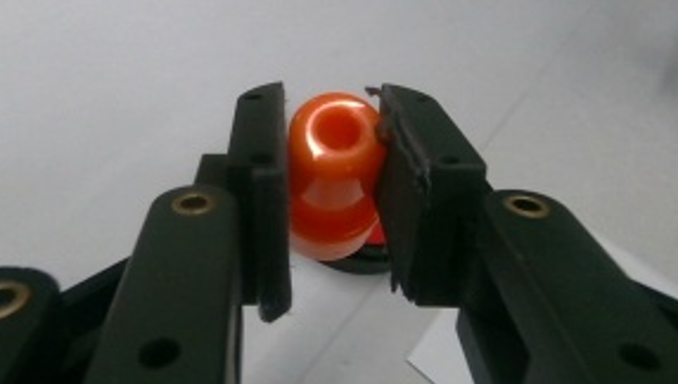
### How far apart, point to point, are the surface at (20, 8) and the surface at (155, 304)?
Estimated: 23.8 centimetres.

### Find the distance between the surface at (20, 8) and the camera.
Maybe 22.8 centimetres.

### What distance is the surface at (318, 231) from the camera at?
About 10.8 centimetres from the camera.

